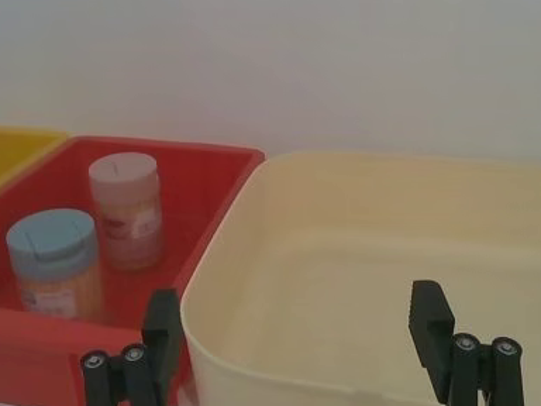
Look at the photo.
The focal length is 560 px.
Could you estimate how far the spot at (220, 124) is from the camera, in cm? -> 54.8 cm
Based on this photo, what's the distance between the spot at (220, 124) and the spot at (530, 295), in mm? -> 313 mm
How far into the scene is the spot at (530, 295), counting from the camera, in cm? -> 40.6 cm
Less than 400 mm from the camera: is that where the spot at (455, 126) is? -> No
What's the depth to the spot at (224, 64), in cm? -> 51.8 cm
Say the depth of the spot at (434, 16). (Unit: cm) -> 46.1 cm
